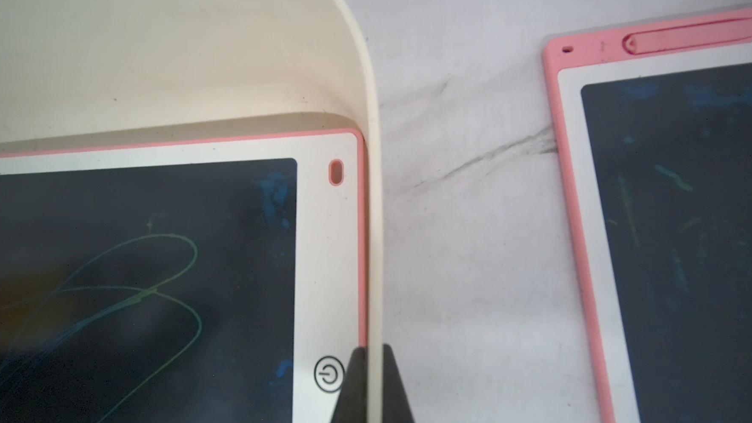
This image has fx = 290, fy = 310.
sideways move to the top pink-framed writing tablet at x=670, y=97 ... Right by 5 inches
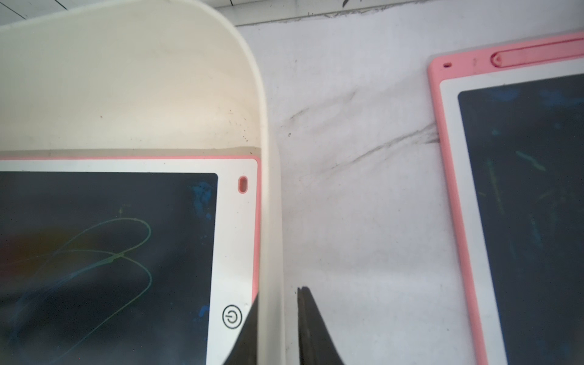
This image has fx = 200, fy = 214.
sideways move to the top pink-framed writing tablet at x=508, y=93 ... Right by 5 inches
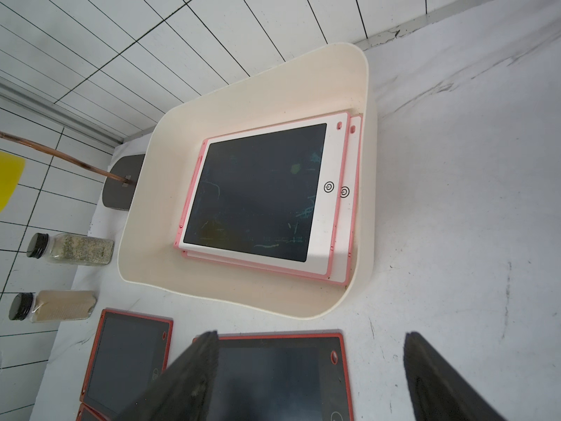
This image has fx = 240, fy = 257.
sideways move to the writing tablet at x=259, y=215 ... Left by 3 inches
